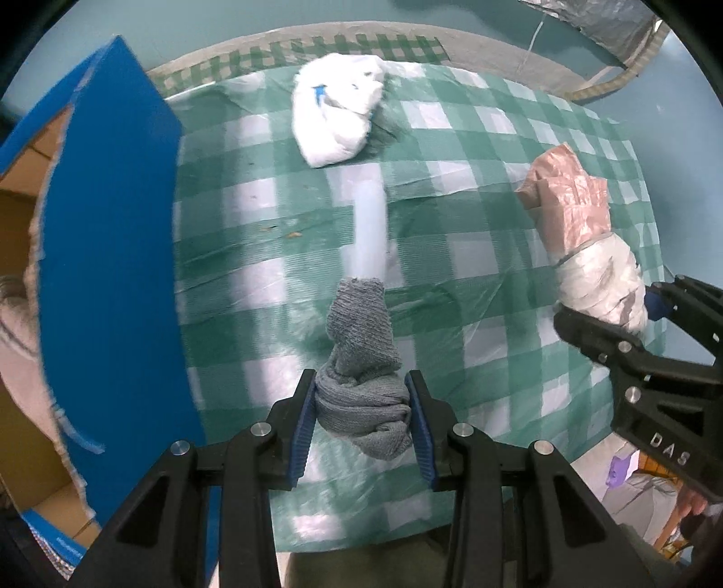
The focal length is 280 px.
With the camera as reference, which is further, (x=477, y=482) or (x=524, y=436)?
(x=524, y=436)

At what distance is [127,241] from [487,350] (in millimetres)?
224

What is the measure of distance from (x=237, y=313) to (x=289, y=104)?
155 mm

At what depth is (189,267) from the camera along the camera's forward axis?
0.501ft

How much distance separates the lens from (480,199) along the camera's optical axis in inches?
6.89

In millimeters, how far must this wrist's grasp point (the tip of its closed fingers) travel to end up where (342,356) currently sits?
34

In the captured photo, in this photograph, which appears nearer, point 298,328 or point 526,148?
point 298,328

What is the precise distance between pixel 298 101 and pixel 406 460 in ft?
0.799

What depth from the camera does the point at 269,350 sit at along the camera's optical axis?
157 mm

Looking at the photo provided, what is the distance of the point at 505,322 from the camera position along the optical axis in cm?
17.4

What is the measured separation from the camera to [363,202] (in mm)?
157

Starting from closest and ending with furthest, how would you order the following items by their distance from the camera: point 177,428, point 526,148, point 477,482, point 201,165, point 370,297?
point 477,482, point 370,297, point 177,428, point 201,165, point 526,148

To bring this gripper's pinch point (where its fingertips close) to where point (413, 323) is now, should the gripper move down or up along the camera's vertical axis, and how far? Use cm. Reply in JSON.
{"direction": "up", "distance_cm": 2.3}

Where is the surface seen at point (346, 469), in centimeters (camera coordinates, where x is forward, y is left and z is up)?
(16.0, 0.9, -10.9)

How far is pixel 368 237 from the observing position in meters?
0.158

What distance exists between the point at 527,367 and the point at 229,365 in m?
0.206

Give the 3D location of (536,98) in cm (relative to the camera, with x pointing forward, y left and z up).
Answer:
(18.8, -18.9, 22.0)

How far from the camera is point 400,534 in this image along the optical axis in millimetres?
161

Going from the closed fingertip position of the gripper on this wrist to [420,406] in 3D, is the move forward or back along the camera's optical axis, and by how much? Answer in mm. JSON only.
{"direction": "back", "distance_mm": 37}

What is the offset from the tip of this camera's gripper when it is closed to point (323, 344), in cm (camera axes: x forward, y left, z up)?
(3.0, 2.1, 1.1)

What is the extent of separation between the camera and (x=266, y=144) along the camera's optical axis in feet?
0.524

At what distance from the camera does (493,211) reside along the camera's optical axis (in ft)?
0.577

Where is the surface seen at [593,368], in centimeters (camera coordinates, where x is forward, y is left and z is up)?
(18.4, -21.7, -5.9)

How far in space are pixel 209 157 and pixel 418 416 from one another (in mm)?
202

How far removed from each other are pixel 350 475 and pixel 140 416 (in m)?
0.133

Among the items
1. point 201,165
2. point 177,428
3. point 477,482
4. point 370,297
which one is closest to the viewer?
point 477,482

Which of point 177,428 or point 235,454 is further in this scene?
point 177,428
